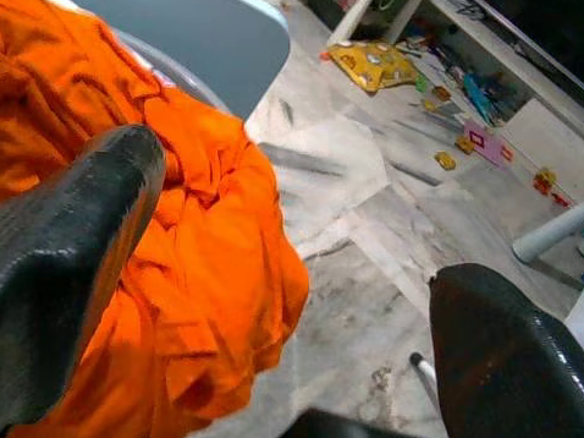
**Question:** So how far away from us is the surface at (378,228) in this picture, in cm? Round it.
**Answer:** About 143 cm.

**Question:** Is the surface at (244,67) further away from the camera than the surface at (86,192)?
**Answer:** Yes.

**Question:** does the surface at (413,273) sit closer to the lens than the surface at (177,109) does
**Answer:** No.

